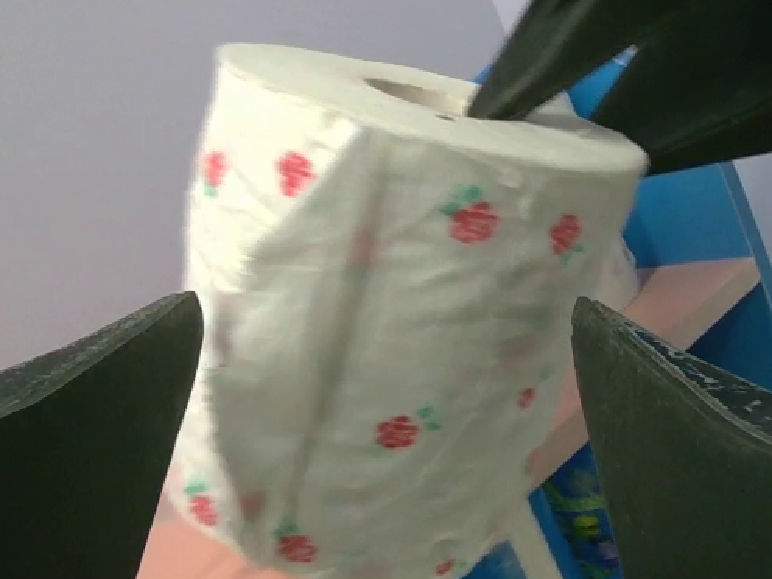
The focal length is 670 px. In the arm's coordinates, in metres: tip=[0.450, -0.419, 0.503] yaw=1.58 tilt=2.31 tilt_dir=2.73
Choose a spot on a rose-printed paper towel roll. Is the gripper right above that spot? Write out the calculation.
Rose-printed paper towel roll: at (405, 224)
Where the gripper would land: (407, 365)
Gap right in the image ≈ 0.013 m
Gap up in the image ≈ -0.013 m (as if seen from straight overhead; perspective puts the point's pixel above the landing spot)
Image right, in the arm's axes = (cos(yaw), sin(yaw)) = (cos(1.58), sin(1.58)) = (-0.009, 1.000)
Image up, in the arm's axes = (-sin(yaw), cos(yaw)) = (-1.000, -0.009)
Move = gap right × image right + gap up × image up = 0.013 × (-0.009, 1.000) + (-0.013) × (-1.000, -0.009) = (0.013, 0.013) m
Goal = tip + move = (0.450, -0.419) + (0.013, 0.013) = (0.463, -0.406) m
Distance to move = √(0.013² + 0.013²) = 0.018 m
Lined up (within 0.02 m)? 0.018 < 0.02, so yes
